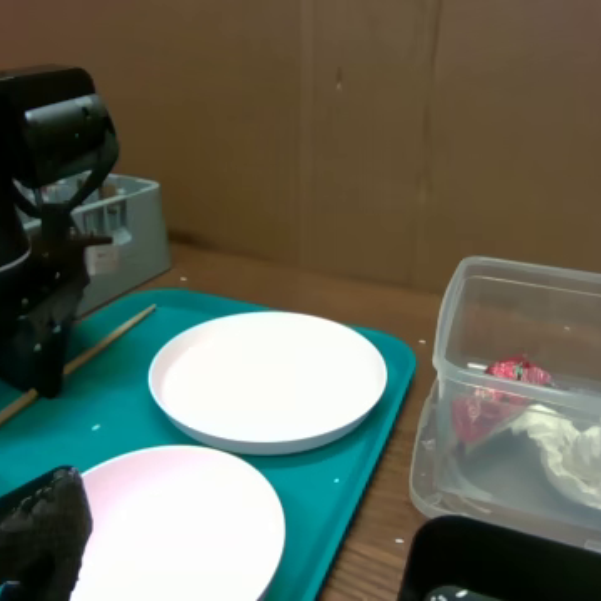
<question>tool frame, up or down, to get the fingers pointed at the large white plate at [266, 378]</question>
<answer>down</answer>
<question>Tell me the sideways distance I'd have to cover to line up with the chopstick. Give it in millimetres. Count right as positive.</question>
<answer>-241</answer>
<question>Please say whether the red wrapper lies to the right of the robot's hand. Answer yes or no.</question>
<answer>Yes.</answer>
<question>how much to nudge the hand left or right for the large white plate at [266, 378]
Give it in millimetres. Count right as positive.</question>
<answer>-66</answer>
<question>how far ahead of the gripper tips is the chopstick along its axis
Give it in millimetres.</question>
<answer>261</answer>
